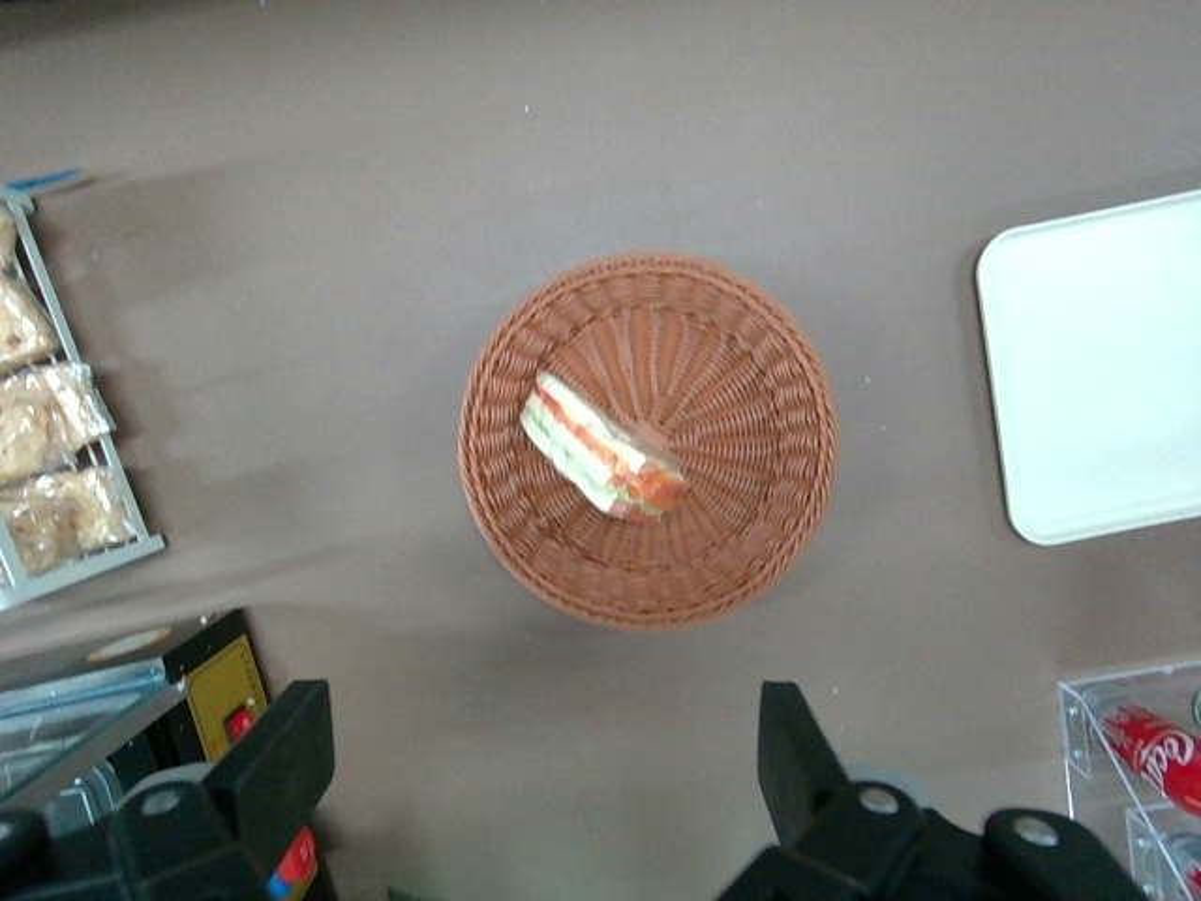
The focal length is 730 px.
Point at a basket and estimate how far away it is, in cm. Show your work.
Position in the image: (751, 545)
Endpoints: (458, 441), (836, 441)
Apparent size = 836 - 458 = 378 px
True size: about 29.1 cm
Depth = focal length * true size / apparent size = 730 * 29.1 / 378 = 56.2 cm
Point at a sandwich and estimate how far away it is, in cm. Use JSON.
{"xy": [601, 445], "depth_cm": 51.4}
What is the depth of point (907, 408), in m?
0.611
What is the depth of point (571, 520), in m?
0.615
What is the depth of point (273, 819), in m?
0.122
